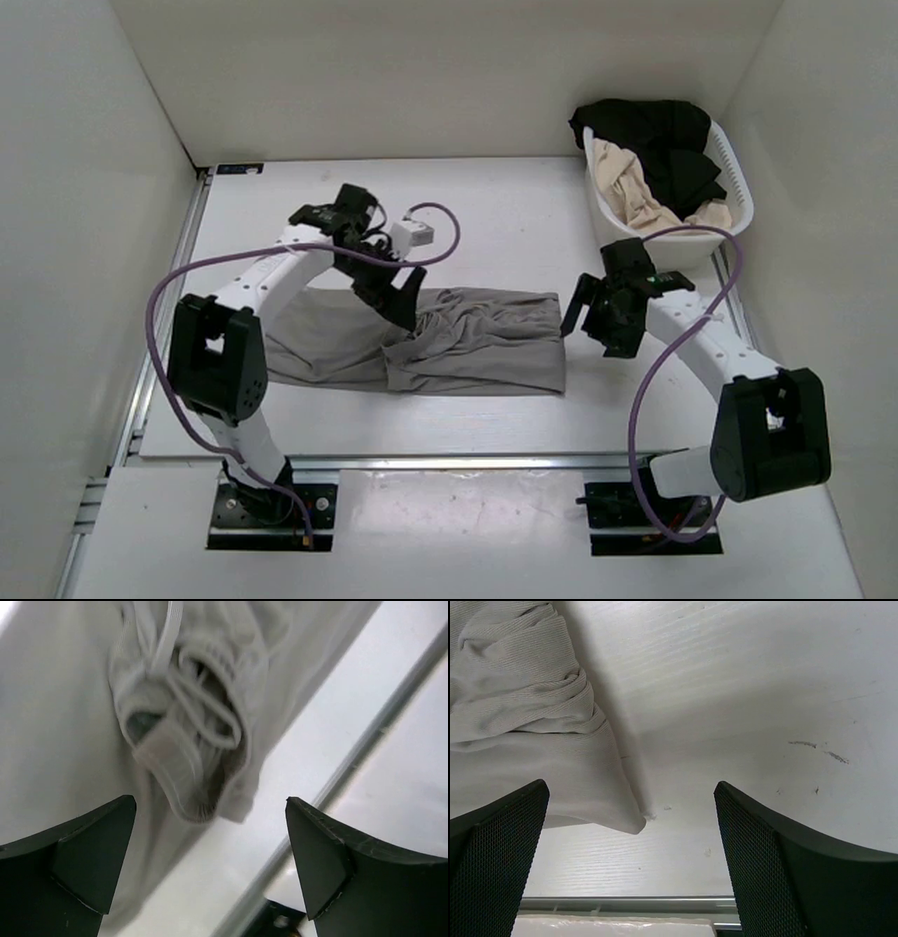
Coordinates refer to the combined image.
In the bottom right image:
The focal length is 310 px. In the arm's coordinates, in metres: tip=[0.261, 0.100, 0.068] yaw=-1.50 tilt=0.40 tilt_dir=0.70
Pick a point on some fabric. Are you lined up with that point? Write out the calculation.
Fabric: pixel (508, 714)
Going straight down, the gripper lands at: (656, 728)
Offset right in the image: about -0.085 m
Offset up in the image: about 0.012 m
Image right, in the arm's axes = (cos(yaw), sin(yaw)) = (cos(-1.50), sin(-1.50)) = (0.071, -0.997)
Image up, in the arm's axes = (-sin(yaw), cos(yaw)) = (0.997, 0.071)
Move = offset right * image right + offset up * image up = -0.085 * (0.071, -0.997) + 0.012 * (0.997, 0.071) = (0.006, 0.086) m
Target = tip + move = (0.261, 0.100) + (0.006, 0.086) = (0.267, 0.186) m
Length of the move = sqrt(0.006^2 + 0.086^2) = 0.086 m
Lined up (within 0.02 m)? 0.086 >= 0.02, so no
